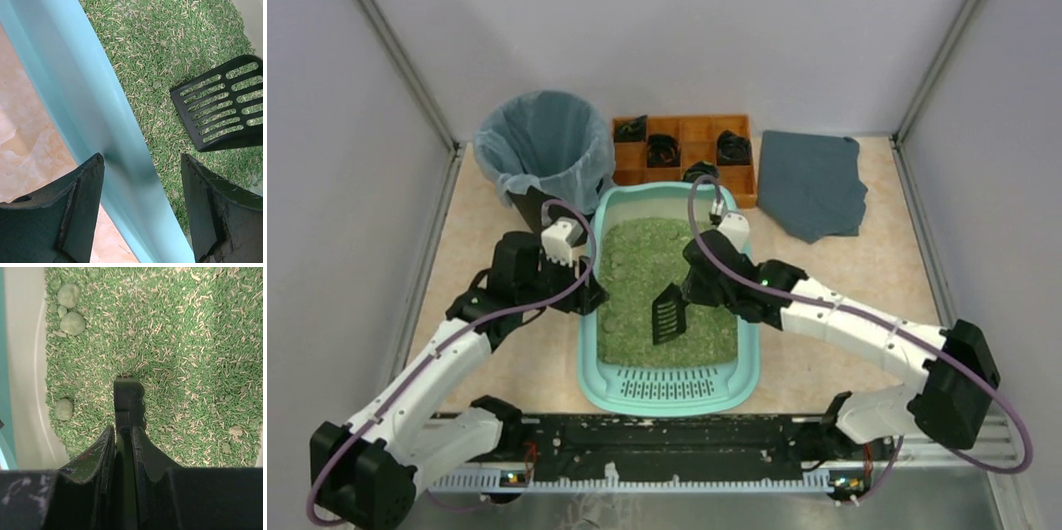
Query: Is the gripper going to be short of the black slotted scoop at pixel x=232, y=104 even after moving 0.13 meters in the direction it points?
1) No
2) Yes
Result: 1)
Query: how much do we shift the wrist sideways to center the fingers on the black slotted scoop at pixel x=232, y=104
1) right by 0.10 meters
2) left by 0.10 meters
Result: 1)
